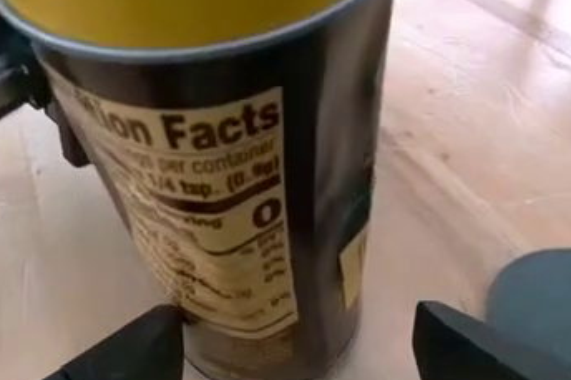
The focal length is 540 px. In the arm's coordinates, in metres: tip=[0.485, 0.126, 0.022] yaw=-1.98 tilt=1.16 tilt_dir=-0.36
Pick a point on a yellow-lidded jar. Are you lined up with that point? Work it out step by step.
Yellow-lidded jar: pixel (209, 158)
Going straight down, the gripper lands at: (308, 331)
Error right in the image ≈ -0.011 m
Error up in the image ≈ -0.007 m, ignoring height (the point only appears above the landing spot because of the viewpoint)
Image right, in the arm's axes = (cos(yaw), sin(yaw)) = (cos(-1.98), sin(-1.98)) = (-0.398, -0.917)
Image up, in the arm's axes = (-sin(yaw), cos(yaw)) = (0.917, -0.398)
Move = error right × image right + error up × image up = -0.011 × (-0.398, -0.917) + (-0.007) × (0.917, -0.398) = (-0.002, 0.013) m
Goal = tip + move = (0.485, 0.126) + (-0.002, 0.013) = (0.483, 0.139) m
Length of the move = √((-0.002)² + 0.013²) = 0.013 m
Lined up (within 0.02 m)? 0.013 < 0.02, so yes
